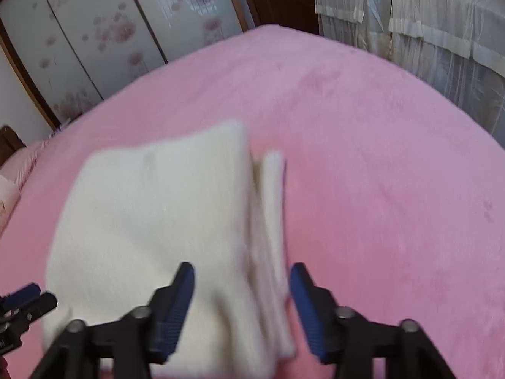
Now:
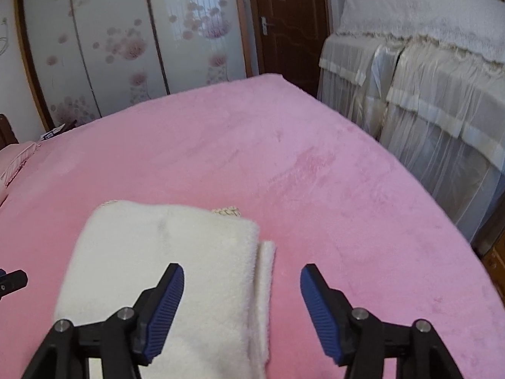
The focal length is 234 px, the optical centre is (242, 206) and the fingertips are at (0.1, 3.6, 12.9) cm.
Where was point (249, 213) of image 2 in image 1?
[253, 132]
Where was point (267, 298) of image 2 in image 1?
[279, 211]
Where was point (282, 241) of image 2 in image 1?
[292, 151]
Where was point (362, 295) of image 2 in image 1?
[397, 196]
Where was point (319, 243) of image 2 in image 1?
[336, 147]
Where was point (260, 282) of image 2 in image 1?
[268, 194]
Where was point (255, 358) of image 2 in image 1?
[266, 287]
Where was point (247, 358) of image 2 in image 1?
[248, 287]
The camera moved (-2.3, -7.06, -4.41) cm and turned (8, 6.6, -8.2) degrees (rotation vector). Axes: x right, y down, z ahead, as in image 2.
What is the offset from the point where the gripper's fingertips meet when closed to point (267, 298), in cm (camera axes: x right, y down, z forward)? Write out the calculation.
Same point in image 1: (279, 211)
Lens distortion: too large to triangulate
Depth by eye ≈ 25.9 cm
Right of the camera ≈ 2.9 cm
Down from the camera ≈ 10.8 cm
From the fingertips = (right, down, depth) − fingertips = (2.9, 10.8, 25.9) − (0.1, 3.6, 12.9) = (2.8, 7.2, 13.0) cm
If I closed now, would that point be between the fingertips? no
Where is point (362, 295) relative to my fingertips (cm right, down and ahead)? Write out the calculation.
Same point in image 1: (397, 196)
Lens distortion: too large to triangulate
Depth by eye ≈ 24.5 cm
Right of the camera ≈ 14.7 cm
Down from the camera ≈ 10.8 cm
From the fingertips = (right, down, depth) − fingertips = (14.7, 10.8, 24.5) − (0.1, 3.6, 12.9) = (14.6, 7.2, 11.6) cm
If I closed now, would that point be between the fingertips? no
